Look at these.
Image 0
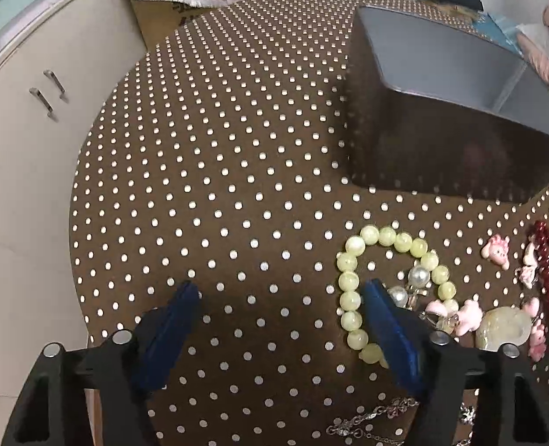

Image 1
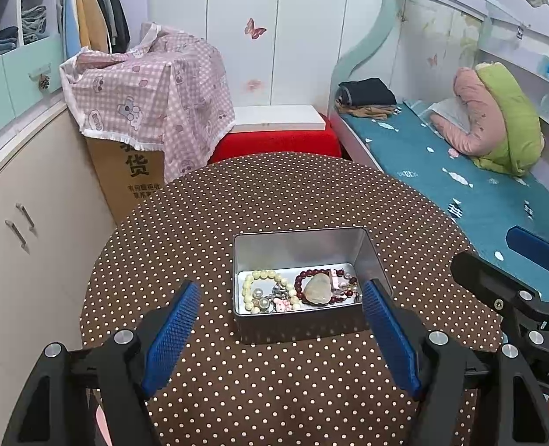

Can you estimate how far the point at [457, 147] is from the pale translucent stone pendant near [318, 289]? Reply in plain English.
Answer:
The distance from the pale translucent stone pendant near [318, 289] to the point at [457, 147] is 55.8 in.
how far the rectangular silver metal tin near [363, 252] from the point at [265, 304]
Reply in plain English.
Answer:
A straight line from the rectangular silver metal tin near [363, 252] to the point at [265, 304] would be 4.9 in long.
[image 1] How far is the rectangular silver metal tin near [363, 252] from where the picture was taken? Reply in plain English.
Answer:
The depth of the rectangular silver metal tin near [363, 252] is 11.6 in.
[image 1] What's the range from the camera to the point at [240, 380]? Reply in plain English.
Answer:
From the lens, the point at [240, 380] is about 9.1 in away.
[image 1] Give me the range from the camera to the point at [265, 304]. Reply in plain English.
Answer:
Relative to the camera, the point at [265, 304] sits at a depth of 11.2 in.
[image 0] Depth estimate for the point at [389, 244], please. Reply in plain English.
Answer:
The range from the camera to the point at [389, 244] is 5.0 in.
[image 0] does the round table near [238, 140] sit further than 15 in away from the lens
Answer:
no
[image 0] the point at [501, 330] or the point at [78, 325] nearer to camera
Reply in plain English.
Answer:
In the depth comparison of the point at [501, 330] and the point at [78, 325], the closer one is the point at [501, 330].
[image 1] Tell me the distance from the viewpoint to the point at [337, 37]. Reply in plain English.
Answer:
The depth of the point at [337, 37] is 52.4 in.
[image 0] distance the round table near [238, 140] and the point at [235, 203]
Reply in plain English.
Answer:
The actual distance between the round table near [238, 140] and the point at [235, 203] is close to 1.8 in.
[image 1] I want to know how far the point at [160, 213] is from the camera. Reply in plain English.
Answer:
The point at [160, 213] lies at roughly 15.8 in from the camera.
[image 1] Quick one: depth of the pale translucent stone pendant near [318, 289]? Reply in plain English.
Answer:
The z-distance from the camera to the pale translucent stone pendant near [318, 289] is 11.7 in.
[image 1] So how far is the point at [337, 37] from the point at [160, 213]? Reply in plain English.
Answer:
The distance of the point at [337, 37] from the point at [160, 213] is about 61.3 in.
